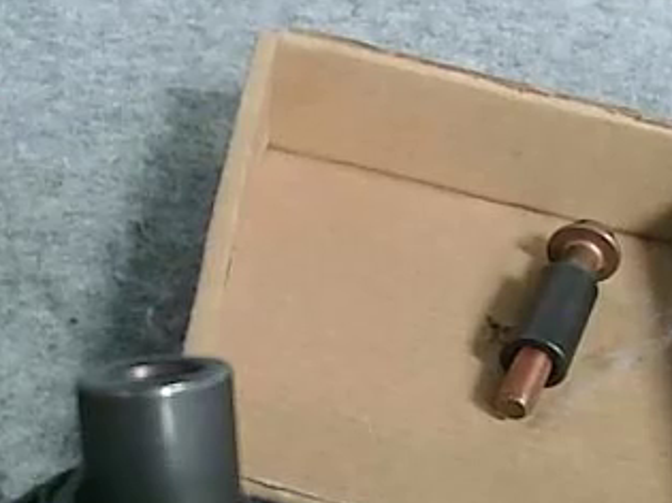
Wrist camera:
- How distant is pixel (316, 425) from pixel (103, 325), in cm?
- approximately 6.0 centimeters
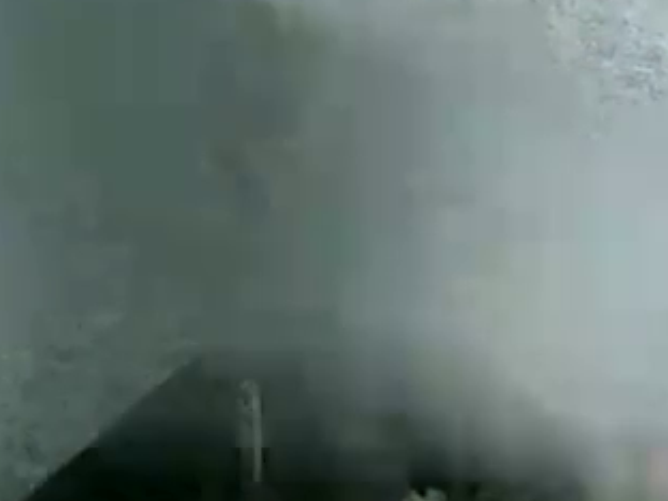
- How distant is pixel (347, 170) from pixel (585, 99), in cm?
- approximately 9.4 centimeters
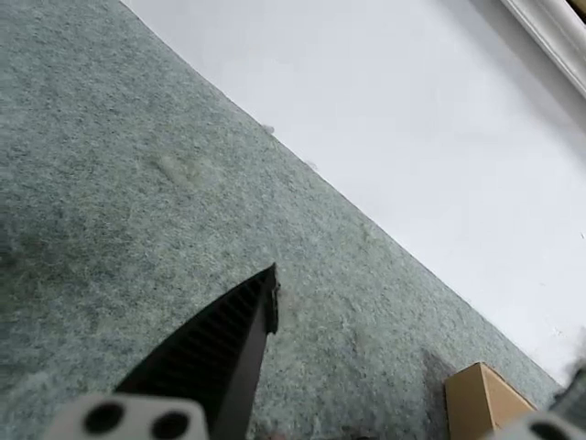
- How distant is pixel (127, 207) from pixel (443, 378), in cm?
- approximately 30.5 centimeters
